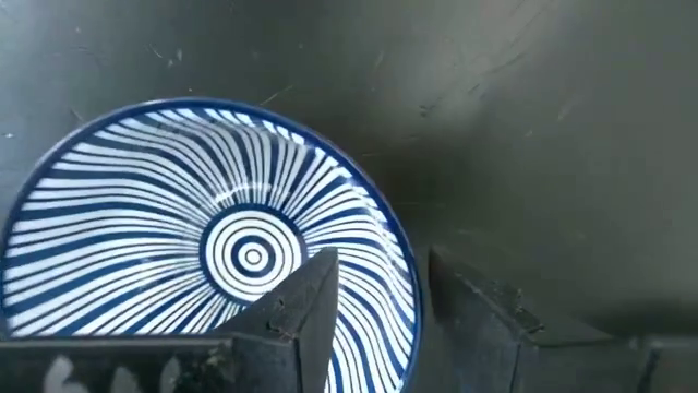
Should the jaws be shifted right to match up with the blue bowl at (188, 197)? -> No
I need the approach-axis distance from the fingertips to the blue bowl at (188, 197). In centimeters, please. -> About 3.5 cm
